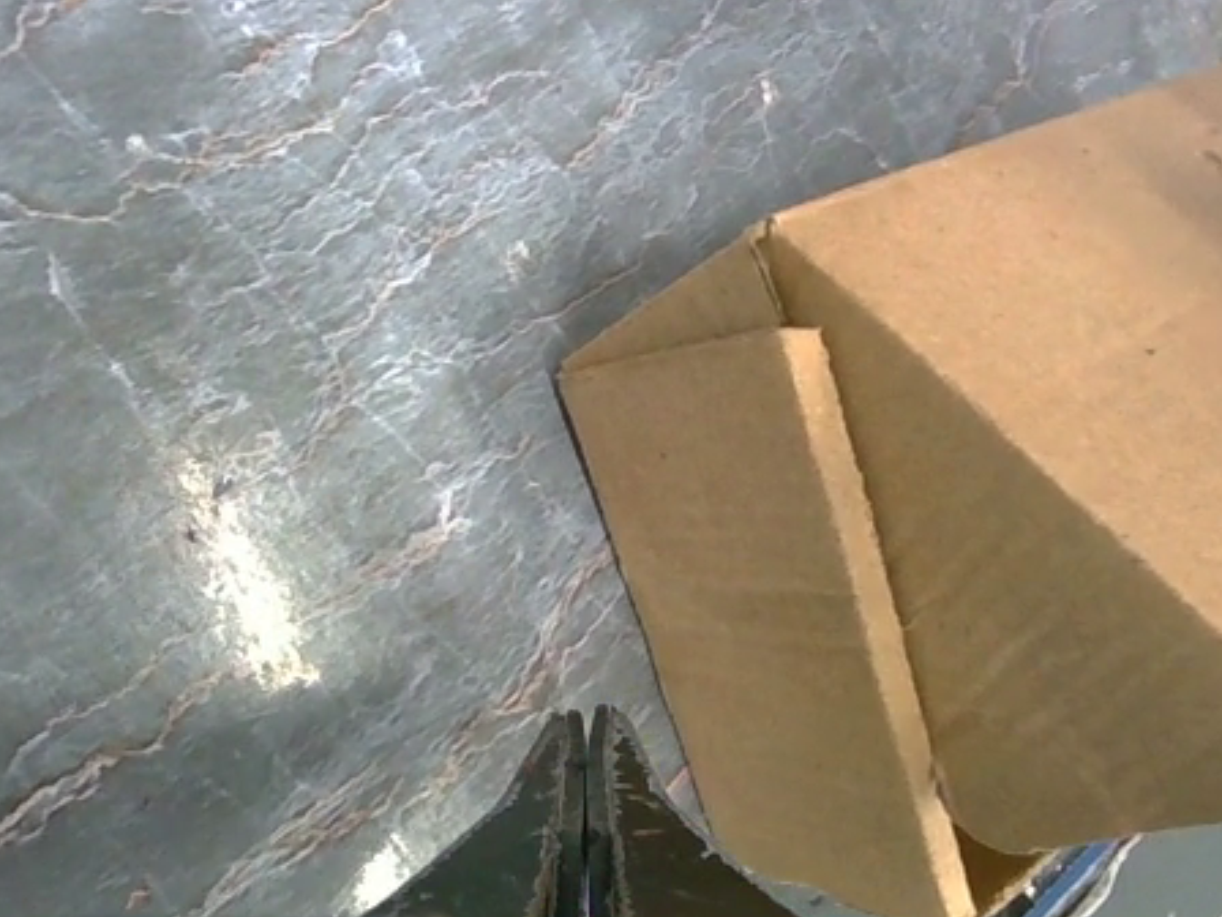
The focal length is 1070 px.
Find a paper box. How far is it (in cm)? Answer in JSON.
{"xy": [1024, 481], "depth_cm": 11.6}
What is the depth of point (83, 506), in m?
0.129
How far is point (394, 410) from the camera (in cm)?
15.2
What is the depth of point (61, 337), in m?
0.127
